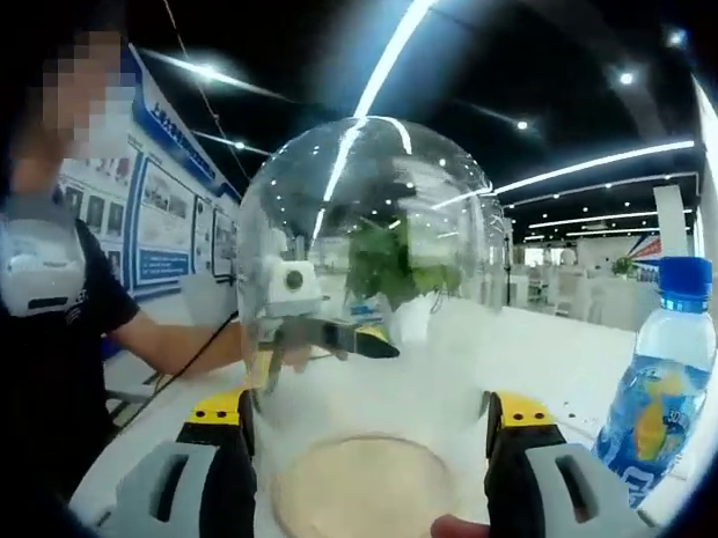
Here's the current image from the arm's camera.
What's the 3D distance the surface at x=324, y=97 to the surface at x=378, y=97? (Unit: m)
My estimate is 0.61 metres.
Estimate depth: the surface at x=378, y=97. (Unit: m)
Roughly 2.32 metres from the viewpoint.
How far is the surface at x=324, y=97 from where the picture was taken? (Unit: m)
Looks like 2.28 metres.
Depth check: which is nearer the camera, the surface at x=243, y=155 or the surface at x=363, y=97?
Pretty sure it's the surface at x=363, y=97.
Calculate the distance from the surface at x=210, y=171 to the surface at x=178, y=255. (Unit: m)
Somewhere around 1.52 metres.
The surface at x=178, y=255 and the surface at x=210, y=171: which of them is farther from the lens?
The surface at x=210, y=171 is deeper.
